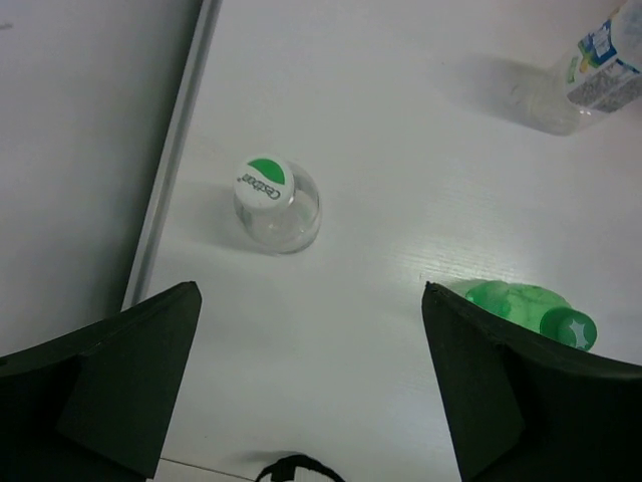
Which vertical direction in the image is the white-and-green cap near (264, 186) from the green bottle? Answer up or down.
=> up
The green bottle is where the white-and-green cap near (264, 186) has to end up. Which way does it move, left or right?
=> right
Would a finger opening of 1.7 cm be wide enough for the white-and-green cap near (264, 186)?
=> nope
